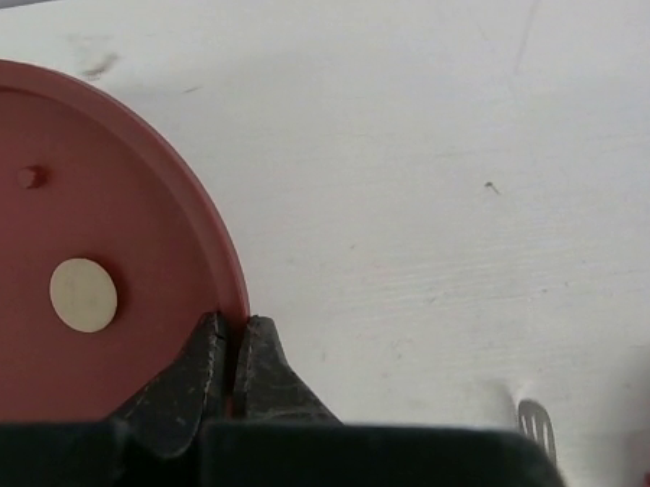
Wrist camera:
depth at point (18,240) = 5.9 in.
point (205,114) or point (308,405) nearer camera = Point (308,405).
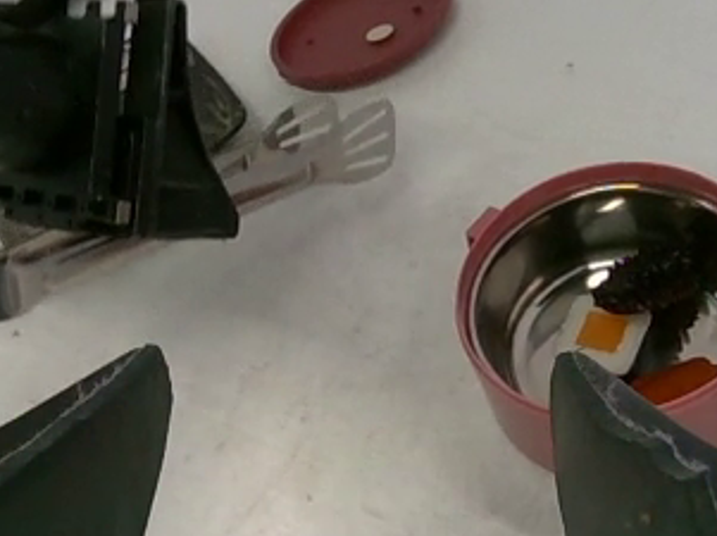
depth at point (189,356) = 22.3 in.
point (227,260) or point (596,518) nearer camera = Point (596,518).
